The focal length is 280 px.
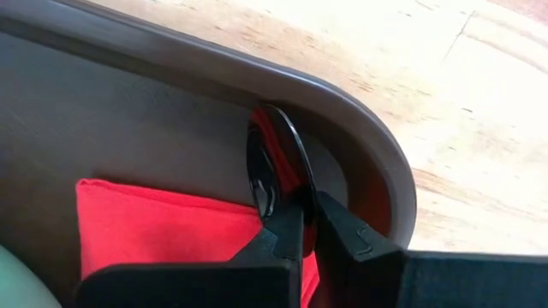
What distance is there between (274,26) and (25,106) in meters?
0.093

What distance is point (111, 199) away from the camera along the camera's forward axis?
11.7cm

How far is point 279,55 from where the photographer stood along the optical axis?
96 millimetres

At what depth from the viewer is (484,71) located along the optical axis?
102mm

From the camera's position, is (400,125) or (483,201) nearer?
(400,125)

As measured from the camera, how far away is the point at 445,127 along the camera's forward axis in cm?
11.2

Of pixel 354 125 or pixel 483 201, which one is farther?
pixel 483 201

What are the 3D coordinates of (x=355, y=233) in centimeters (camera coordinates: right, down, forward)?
(1.9, 1.9, 6.9)

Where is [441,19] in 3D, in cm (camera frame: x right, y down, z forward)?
(5.5, -4.7, 9.4)

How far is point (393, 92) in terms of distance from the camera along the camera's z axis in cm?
10.5

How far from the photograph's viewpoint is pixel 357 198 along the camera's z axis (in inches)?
4.74

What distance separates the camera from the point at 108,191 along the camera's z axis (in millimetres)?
116

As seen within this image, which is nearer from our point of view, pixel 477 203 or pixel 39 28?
pixel 39 28

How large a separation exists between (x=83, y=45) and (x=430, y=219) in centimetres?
15.9

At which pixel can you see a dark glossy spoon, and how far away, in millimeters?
(273, 167), 104 millimeters

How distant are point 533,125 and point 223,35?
128mm

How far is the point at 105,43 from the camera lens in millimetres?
86

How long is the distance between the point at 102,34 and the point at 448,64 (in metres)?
0.117
